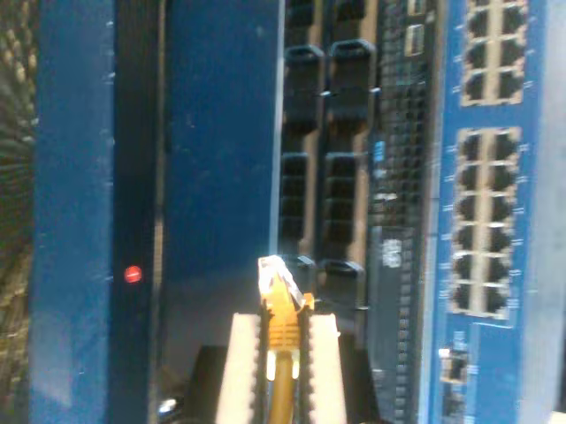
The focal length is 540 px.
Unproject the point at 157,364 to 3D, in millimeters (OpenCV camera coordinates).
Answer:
(-88, 103, 361)

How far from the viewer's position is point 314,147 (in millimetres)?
278

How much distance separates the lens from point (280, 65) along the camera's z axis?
291 mm

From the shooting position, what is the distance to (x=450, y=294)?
0.852ft

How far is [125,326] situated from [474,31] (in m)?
0.280

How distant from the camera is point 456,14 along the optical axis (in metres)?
0.250

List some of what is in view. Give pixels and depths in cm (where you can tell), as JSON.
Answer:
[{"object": "cable", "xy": [281, 372]}, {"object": "ports", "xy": [485, 266], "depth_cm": 25.2}, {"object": "switch", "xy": [495, 222], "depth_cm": 24.8}]

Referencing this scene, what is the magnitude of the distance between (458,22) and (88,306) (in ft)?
0.927

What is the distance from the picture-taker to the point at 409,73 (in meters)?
0.256

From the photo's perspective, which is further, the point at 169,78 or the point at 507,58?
the point at 169,78

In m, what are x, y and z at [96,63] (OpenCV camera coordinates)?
(-0.126, -0.096, 0.355)

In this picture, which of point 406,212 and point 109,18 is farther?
point 109,18

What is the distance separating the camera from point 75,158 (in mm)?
345

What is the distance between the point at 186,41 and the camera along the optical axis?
377 millimetres

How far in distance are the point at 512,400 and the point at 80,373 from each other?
26.6 centimetres

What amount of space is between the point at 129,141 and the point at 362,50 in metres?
0.175

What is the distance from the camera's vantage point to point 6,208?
0.269m

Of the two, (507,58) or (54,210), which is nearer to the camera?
(507,58)
